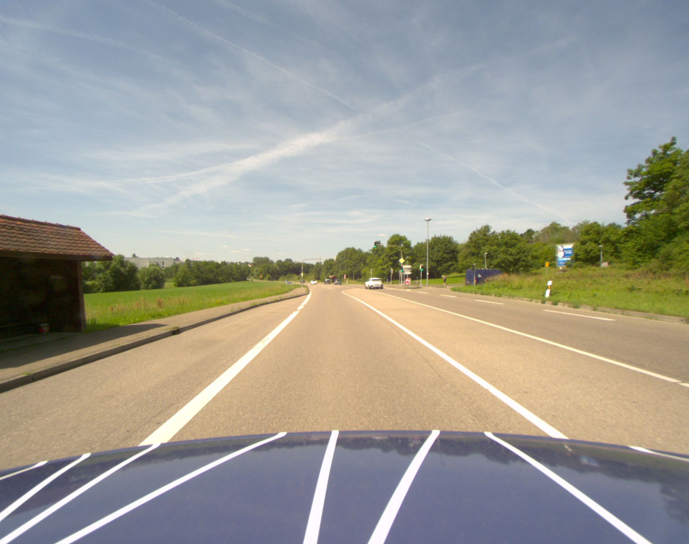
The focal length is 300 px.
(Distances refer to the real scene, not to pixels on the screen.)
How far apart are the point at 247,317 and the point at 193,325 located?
311cm

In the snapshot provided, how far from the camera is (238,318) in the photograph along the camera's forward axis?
13.3 metres

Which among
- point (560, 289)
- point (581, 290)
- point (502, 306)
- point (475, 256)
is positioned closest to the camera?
point (502, 306)

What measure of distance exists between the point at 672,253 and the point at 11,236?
32030 mm

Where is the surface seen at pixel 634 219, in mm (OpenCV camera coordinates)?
(28692, -5167, 30656)

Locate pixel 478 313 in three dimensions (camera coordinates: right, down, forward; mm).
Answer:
(5729, 1792, 12874)

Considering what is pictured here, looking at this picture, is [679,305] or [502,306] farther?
[502,306]

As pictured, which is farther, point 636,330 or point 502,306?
point 502,306

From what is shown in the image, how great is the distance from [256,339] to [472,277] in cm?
3949

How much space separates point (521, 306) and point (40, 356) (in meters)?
18.1

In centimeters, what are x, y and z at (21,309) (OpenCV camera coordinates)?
(-937, 110, 832)

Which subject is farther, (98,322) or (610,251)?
(610,251)

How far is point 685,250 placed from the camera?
18012 millimetres

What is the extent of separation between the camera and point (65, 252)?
747 cm

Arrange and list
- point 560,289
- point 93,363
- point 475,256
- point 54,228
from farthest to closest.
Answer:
1. point 475,256
2. point 560,289
3. point 54,228
4. point 93,363

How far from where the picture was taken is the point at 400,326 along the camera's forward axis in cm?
997

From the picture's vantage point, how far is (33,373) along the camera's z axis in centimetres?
514

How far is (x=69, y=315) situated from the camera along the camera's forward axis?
27.9 feet

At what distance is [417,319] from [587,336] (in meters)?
5.15

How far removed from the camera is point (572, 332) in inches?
332

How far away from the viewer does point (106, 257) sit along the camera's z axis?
28.1 ft

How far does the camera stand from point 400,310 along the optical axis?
14858mm

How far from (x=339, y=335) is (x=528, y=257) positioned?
6481 cm
